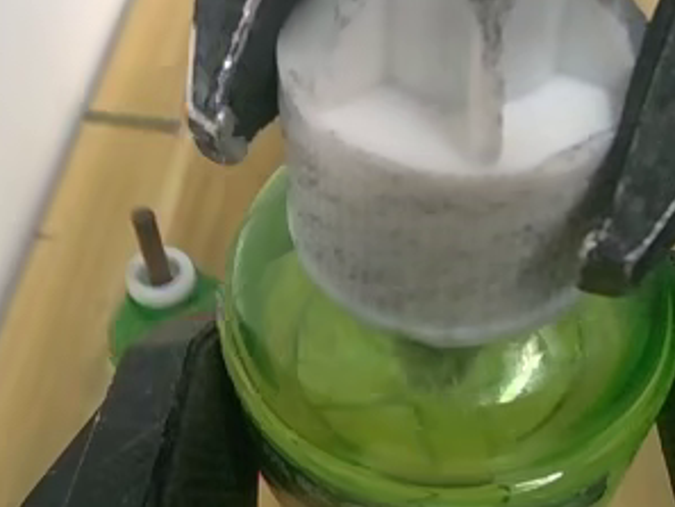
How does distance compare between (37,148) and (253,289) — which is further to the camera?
(37,148)

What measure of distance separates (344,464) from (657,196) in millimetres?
33

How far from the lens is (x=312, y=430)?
75 mm

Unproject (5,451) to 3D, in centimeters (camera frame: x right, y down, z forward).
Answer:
(-10.7, 6.4, 29.6)

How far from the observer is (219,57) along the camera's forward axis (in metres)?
0.070

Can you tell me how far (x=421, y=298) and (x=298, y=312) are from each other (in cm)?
1.4

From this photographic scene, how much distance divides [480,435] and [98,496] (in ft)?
0.097

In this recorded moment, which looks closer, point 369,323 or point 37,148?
point 369,323

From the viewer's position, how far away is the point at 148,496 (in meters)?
0.066

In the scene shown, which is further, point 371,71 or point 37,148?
point 37,148

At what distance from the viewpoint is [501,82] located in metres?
0.057

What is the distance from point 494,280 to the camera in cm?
6.3

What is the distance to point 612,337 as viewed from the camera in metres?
0.074

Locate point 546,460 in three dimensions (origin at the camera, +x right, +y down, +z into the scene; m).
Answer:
(0.017, 0.017, 0.072)

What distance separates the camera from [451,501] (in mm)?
72

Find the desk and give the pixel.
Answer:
(28, 453)

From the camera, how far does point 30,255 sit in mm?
358
